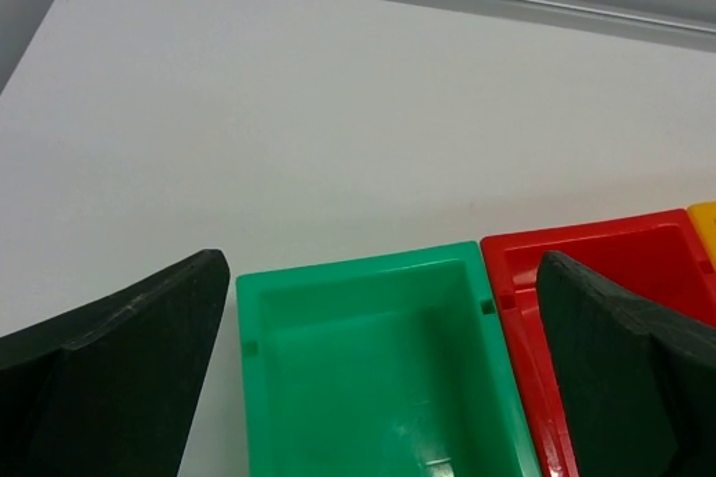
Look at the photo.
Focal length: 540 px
In which direction and by how much should the end effector translate sideways to align with the green bin located at 355,416?
Left by 0.7 inches.
How far ahead along the tool axis is the green bin located at 355,416 from the TCP?
a) 0.6 inches
b) 1.0 inches
a) 0.6 inches
